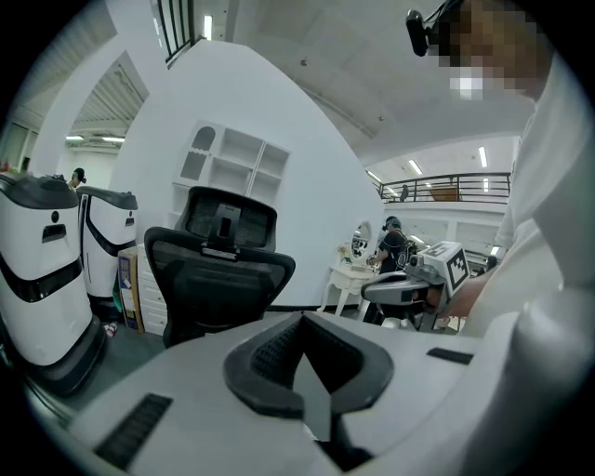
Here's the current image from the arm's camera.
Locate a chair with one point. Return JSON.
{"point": [218, 278]}
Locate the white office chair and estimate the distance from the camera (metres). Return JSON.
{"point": null, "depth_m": null}
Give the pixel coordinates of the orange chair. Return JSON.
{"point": null}
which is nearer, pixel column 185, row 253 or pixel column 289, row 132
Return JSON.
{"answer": "pixel column 185, row 253"}
